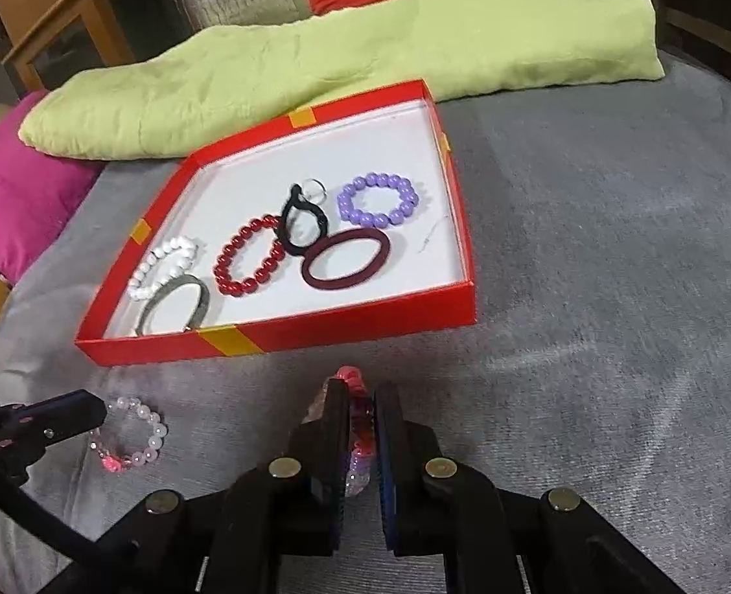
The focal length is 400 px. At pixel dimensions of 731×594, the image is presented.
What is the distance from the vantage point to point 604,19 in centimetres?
28.2

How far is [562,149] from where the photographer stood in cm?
26.6

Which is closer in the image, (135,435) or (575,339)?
(575,339)

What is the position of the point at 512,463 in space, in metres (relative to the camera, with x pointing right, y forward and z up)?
(0.057, 0.138, -0.065)

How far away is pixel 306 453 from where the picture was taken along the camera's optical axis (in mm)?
79

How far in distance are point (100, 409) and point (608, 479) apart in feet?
0.798

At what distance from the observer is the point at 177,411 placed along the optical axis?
0.199m

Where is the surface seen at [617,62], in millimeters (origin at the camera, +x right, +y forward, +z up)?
(269, 305, 245)

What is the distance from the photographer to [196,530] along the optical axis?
6.0 centimetres

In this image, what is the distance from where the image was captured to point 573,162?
0.252 meters

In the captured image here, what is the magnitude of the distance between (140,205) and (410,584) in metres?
0.467

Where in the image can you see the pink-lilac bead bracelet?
(356, 394)

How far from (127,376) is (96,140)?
1.301 feet

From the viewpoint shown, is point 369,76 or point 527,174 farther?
point 369,76

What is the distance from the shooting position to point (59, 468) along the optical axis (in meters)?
0.193

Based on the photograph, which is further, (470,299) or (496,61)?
(496,61)

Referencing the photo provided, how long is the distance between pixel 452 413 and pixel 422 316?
4.7cm

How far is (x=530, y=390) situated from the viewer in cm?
15.6
